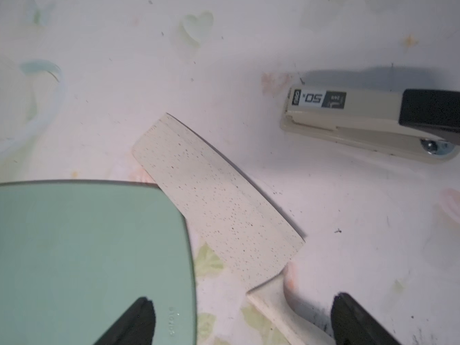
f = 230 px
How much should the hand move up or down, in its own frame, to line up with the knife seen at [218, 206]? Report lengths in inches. 1.7 in down
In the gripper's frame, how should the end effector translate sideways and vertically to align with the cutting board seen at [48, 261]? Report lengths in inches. 7.9 in left, 3.9 in down
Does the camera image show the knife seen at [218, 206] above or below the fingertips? Above
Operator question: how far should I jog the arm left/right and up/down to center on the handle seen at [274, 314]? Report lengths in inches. 1.2 in right, 4.5 in down
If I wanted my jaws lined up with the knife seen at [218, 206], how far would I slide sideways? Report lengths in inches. 0.8 in left
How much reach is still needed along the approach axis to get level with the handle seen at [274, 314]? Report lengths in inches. Approx. 2.8 in
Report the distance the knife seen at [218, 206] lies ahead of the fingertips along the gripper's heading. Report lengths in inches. Approx. 4.9 in
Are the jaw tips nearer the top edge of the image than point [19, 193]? No
